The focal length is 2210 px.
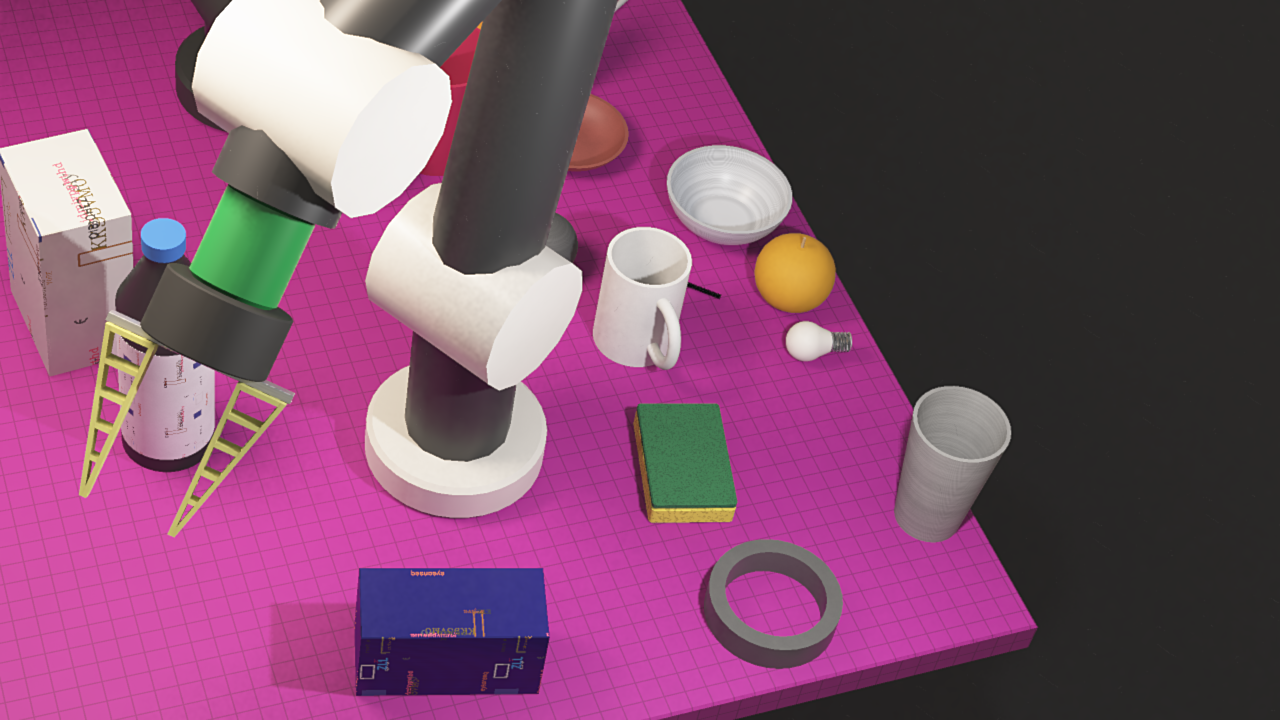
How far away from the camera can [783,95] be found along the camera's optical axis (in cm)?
338.9

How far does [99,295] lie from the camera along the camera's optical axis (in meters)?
1.653

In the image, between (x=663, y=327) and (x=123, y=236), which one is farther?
(x=663, y=327)

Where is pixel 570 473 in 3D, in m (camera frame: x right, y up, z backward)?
(-0.053, -0.087, -1.701)

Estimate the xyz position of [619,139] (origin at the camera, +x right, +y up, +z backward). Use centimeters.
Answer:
(-1.8, 19.4, -194.2)

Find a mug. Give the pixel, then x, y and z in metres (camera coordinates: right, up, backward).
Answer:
(640, 309), at (0.000, 0.040, -1.735)

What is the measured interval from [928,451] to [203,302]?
58.3cm

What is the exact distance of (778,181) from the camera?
6.259ft

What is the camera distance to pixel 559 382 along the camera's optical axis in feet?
5.780

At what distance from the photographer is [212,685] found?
5.016 feet

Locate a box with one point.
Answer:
[450, 631]

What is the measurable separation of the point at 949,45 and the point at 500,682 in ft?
7.202

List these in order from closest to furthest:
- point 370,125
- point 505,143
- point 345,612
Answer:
point 370,125
point 505,143
point 345,612

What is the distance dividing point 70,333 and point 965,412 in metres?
0.679

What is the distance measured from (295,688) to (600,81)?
70.8 centimetres

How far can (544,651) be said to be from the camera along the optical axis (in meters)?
1.522

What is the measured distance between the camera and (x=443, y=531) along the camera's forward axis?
164.6 cm

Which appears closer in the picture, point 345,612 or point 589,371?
point 345,612

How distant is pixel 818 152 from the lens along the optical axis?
3.312 meters
